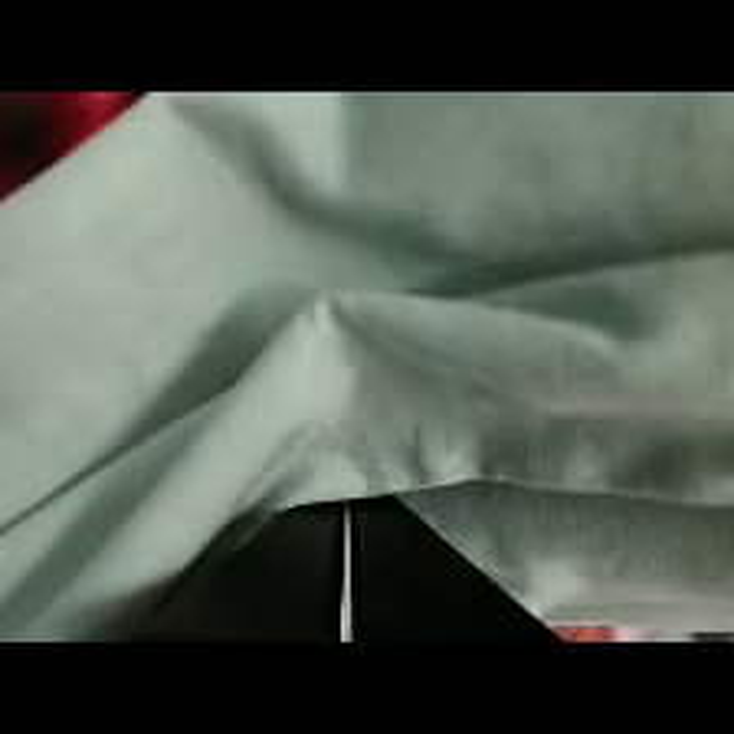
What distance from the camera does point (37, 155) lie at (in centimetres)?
11.4
